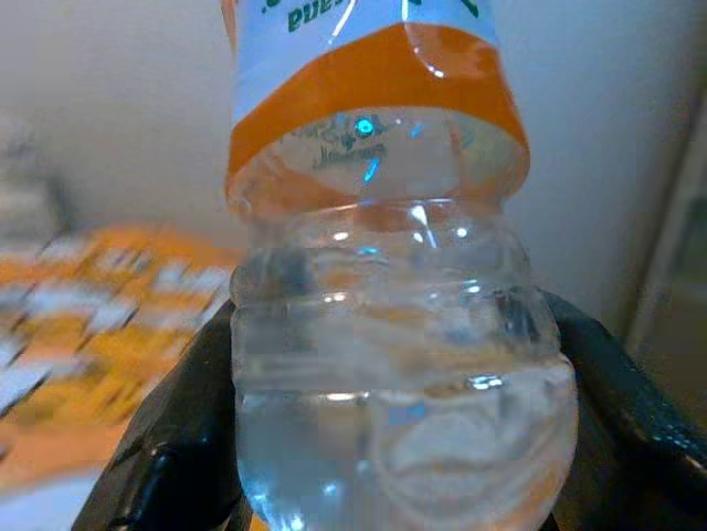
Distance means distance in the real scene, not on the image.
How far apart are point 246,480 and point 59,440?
0.44 metres

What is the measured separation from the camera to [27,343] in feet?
1.88

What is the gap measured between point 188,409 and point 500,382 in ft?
0.15

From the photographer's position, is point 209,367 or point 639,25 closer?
point 209,367

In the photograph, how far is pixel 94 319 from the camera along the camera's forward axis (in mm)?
691

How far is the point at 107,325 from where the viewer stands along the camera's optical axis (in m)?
0.68

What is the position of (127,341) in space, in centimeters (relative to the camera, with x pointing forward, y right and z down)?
(63.5, -31.9, 11.2)

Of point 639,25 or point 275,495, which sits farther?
point 639,25

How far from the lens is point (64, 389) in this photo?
1.589 ft

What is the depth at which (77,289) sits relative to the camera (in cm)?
79.9

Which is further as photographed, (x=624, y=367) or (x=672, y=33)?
(x=672, y=33)

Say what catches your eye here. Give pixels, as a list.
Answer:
- bottle (398, 332)

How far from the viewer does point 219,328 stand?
0.07 meters

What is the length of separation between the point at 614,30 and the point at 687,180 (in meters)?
0.34

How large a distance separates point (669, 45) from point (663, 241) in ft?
1.29

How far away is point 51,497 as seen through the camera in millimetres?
338

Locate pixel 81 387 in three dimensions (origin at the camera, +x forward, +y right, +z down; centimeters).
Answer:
(49.3, -29.9, 13.8)

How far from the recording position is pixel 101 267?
92.0 cm
